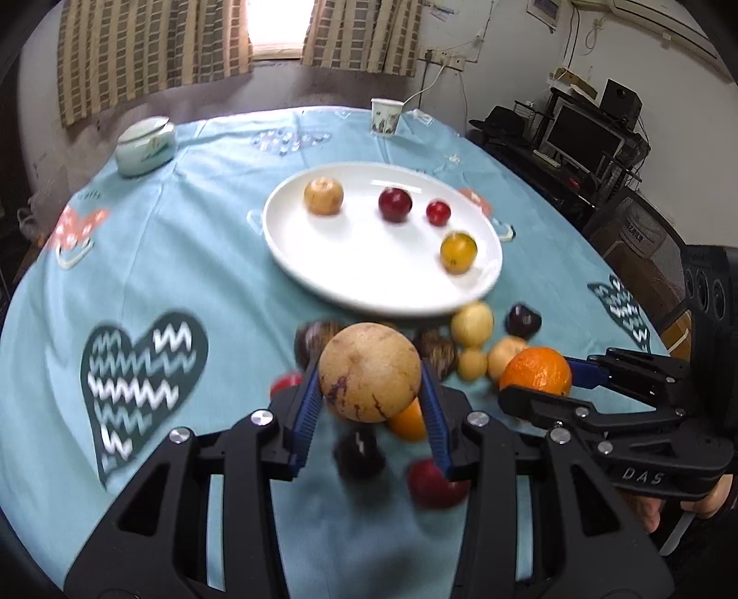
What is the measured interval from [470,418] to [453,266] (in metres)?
0.21

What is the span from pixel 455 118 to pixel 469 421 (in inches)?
60.11

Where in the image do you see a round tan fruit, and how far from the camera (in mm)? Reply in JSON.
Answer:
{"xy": [369, 369], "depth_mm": 98}

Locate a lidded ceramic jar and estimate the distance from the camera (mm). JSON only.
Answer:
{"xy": [146, 146], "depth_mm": 330}

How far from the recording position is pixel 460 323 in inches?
8.61

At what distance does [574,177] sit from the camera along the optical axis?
903 millimetres

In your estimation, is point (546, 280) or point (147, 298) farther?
point (546, 280)

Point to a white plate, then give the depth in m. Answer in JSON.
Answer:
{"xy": [369, 272], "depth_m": 0.268}

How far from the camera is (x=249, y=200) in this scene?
32.9 cm

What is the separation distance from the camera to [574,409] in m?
0.10

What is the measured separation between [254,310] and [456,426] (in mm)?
193

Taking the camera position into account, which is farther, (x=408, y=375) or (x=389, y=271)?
(x=389, y=271)

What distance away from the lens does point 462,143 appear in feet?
1.89

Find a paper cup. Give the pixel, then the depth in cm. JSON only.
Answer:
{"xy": [385, 116], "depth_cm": 52.1}

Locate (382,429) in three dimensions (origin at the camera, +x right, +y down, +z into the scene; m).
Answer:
(0.009, 0.093, 0.177)

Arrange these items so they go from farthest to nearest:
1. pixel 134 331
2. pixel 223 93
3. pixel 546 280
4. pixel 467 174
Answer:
pixel 223 93 > pixel 467 174 > pixel 546 280 > pixel 134 331

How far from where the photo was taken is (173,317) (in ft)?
0.68

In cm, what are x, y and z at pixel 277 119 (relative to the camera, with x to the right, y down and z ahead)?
(-21.5, -40.8, 55.4)

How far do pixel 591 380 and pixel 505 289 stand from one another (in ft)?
0.56

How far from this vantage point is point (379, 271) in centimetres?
27.1

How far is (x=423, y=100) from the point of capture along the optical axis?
109.7cm
